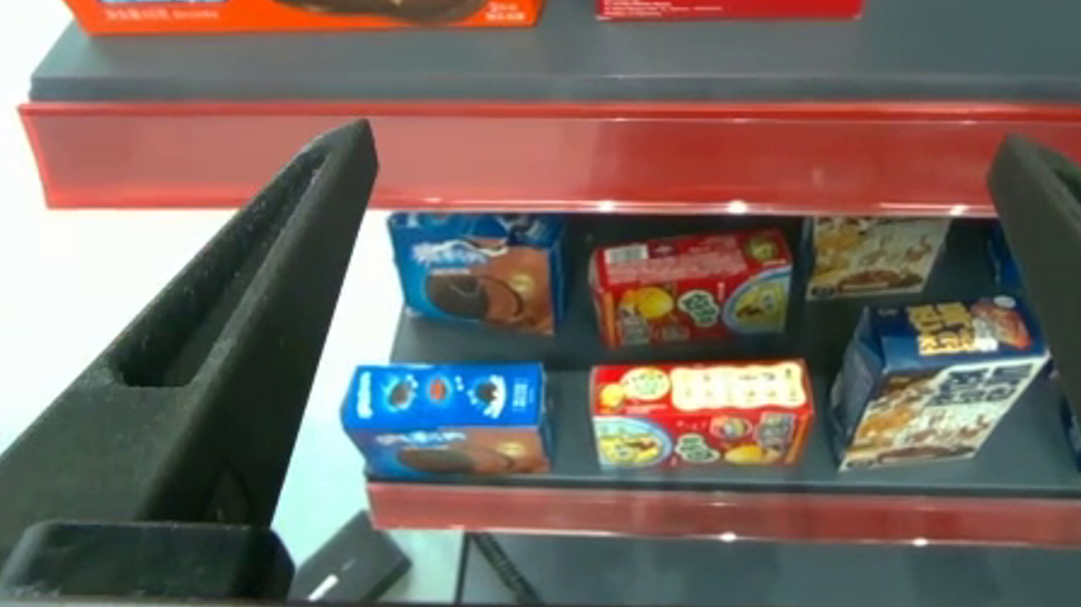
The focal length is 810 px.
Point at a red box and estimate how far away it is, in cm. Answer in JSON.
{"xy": [680, 412], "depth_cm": 52.5}
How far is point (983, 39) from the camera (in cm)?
28.2
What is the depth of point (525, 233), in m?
0.602
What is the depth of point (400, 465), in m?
0.565
